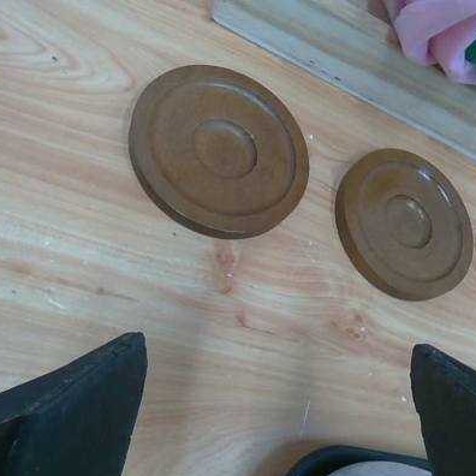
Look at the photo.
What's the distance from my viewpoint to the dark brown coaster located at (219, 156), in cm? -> Depth: 27.8 cm.
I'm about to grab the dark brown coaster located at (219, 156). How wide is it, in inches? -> Around 4.2 in across.
